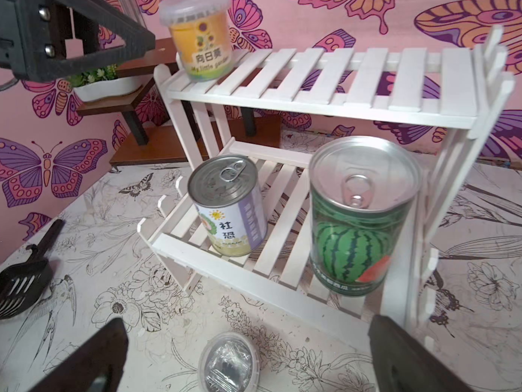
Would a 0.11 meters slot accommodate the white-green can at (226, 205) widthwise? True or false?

true

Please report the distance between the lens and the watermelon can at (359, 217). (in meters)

It's about 0.166 meters away.

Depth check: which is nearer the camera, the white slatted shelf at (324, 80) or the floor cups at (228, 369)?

That would be the white slatted shelf.

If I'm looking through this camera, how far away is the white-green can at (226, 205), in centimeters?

Estimated at 23.7 centimeters.

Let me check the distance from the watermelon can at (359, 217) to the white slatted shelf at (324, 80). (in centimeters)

About 12.2 centimeters, straight-line.

